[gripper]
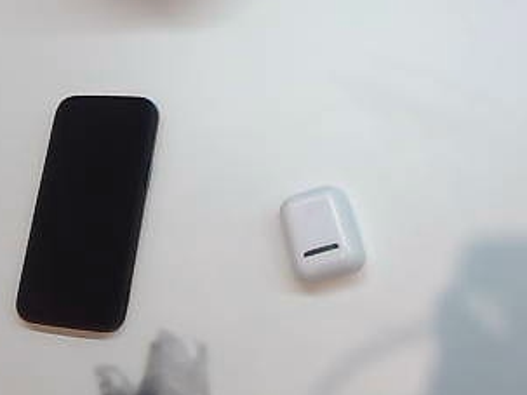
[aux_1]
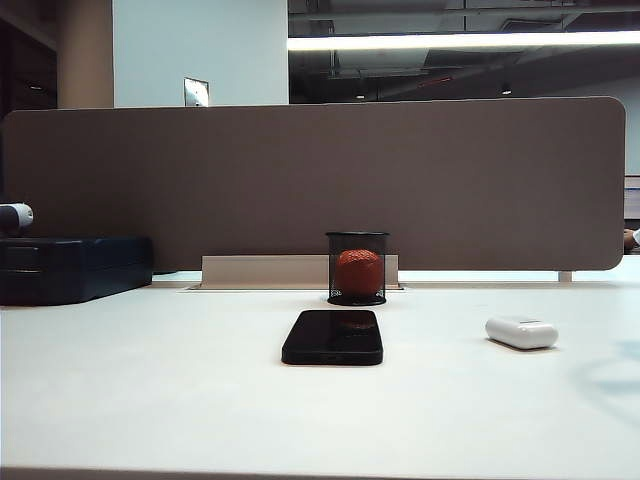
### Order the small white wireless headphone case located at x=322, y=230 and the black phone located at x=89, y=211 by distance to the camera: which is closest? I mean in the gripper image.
the small white wireless headphone case

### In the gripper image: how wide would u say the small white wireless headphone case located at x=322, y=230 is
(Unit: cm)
4.3 centimeters

